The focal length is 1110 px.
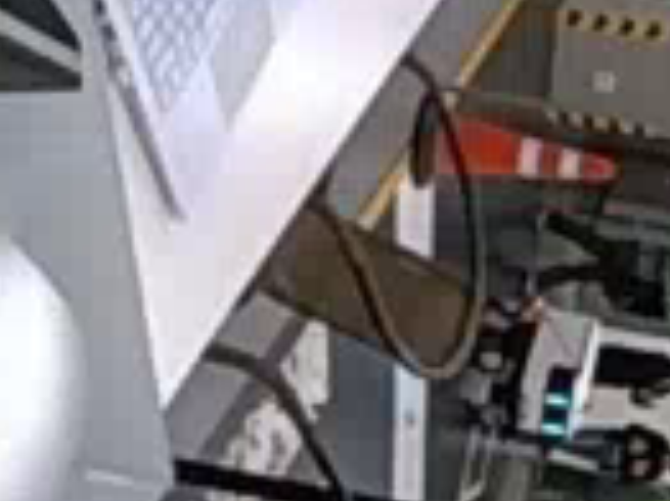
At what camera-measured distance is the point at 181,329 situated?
0.99 meters

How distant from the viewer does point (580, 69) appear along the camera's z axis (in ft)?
27.20

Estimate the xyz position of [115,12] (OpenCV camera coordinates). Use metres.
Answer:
(-0.138, -0.153, 0.790)

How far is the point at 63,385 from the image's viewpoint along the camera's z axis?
47.5 centimetres

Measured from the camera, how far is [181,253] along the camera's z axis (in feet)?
3.19

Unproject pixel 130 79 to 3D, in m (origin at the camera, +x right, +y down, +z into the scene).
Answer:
(-0.135, -0.115, 0.824)

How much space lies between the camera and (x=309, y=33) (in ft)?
3.86

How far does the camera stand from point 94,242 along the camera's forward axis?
17.48 inches

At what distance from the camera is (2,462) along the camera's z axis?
0.47m

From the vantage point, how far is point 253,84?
1.06 metres

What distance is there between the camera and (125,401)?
1.561 feet
